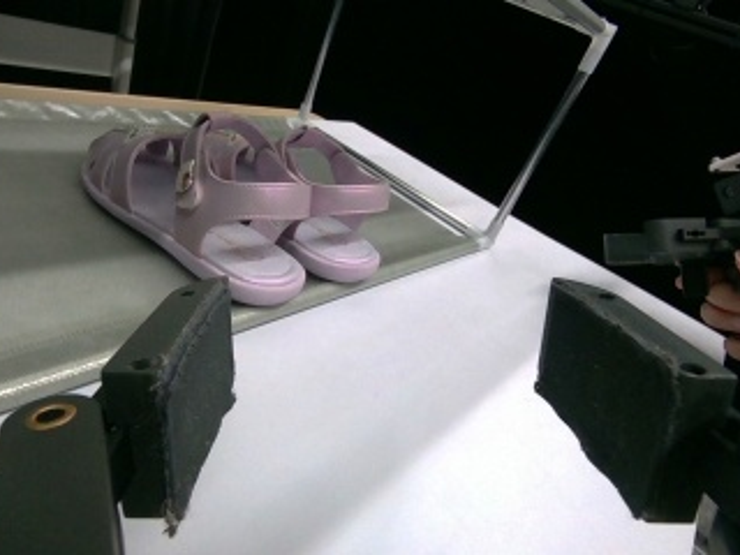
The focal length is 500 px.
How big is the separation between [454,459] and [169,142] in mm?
236

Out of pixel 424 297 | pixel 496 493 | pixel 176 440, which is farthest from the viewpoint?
pixel 424 297

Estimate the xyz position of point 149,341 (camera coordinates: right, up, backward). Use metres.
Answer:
(-0.035, -0.010, -0.077)

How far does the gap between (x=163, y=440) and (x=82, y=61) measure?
6.752 ft

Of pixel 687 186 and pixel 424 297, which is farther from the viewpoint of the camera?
pixel 687 186

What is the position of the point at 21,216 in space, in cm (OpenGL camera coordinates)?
(-18.1, 3.2, -24.9)

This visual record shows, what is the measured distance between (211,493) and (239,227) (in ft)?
0.502

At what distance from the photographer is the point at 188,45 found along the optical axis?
5.769 feet

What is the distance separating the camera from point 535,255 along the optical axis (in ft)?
1.647

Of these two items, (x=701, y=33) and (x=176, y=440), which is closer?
(x=176, y=440)

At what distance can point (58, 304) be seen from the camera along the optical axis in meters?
0.209

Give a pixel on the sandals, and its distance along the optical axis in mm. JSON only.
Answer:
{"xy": [225, 197], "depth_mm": 230}

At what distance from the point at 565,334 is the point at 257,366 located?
0.160 meters

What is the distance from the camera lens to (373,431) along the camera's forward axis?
0.723 feet

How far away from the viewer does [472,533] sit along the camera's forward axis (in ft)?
0.641

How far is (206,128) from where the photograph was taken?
0.830 ft

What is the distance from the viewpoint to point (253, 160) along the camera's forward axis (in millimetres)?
288

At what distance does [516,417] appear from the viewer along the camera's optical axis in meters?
0.269
